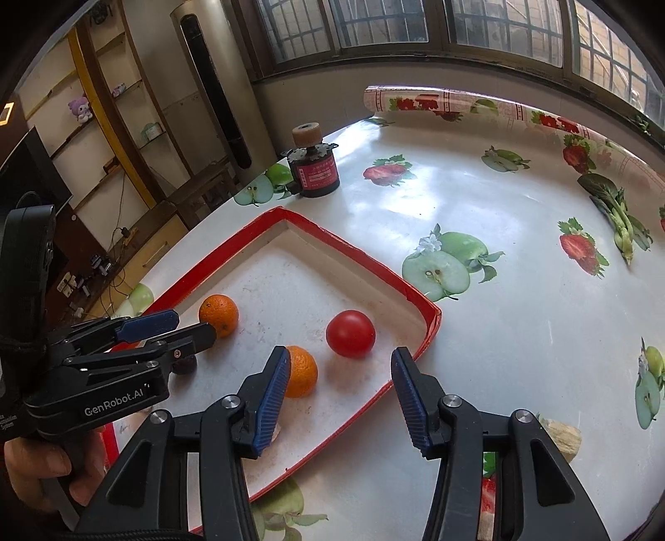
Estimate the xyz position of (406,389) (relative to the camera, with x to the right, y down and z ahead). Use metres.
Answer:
(0.026, 0.041, 0.093)

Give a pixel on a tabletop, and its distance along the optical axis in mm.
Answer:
[477, 199], 254 mm

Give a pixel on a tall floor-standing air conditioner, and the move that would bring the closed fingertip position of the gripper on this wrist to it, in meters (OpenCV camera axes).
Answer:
[216,83], offset (-0.801, -1.359, 1.002)

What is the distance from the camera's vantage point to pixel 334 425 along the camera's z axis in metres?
0.150

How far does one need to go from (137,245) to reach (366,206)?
1692mm

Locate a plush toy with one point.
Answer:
(80, 108)

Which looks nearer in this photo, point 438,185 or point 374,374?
point 374,374

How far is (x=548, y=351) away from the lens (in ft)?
0.469

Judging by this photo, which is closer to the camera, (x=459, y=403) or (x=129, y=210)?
(x=459, y=403)

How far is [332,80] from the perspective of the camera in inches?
45.43

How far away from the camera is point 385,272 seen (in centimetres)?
18.4

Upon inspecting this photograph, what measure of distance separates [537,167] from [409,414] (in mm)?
423

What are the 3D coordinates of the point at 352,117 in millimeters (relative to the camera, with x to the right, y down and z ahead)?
(79, -1023, 1311)

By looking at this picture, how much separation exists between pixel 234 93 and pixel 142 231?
1145 millimetres

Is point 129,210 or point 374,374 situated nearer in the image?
point 374,374

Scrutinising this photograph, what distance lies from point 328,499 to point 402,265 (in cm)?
19.3

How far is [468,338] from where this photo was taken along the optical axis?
0.550ft

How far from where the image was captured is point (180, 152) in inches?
55.50

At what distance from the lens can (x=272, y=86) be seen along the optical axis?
1.390 m

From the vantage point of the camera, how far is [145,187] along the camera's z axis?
54.68 inches
